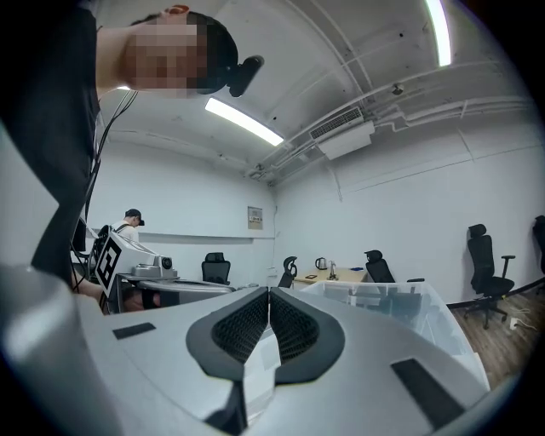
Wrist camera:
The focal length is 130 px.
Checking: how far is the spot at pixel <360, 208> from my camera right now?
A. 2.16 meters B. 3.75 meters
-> A. 2.16 meters
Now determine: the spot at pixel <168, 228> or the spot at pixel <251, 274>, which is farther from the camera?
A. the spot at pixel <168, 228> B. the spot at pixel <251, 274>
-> B. the spot at pixel <251, 274>
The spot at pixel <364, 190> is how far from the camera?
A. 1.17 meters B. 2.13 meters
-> B. 2.13 meters
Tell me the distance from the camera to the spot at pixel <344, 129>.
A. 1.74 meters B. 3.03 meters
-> A. 1.74 meters
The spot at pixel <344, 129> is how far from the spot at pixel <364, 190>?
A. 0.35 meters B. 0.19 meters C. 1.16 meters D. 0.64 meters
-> C. 1.16 meters
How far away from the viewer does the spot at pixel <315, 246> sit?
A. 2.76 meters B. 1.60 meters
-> A. 2.76 meters
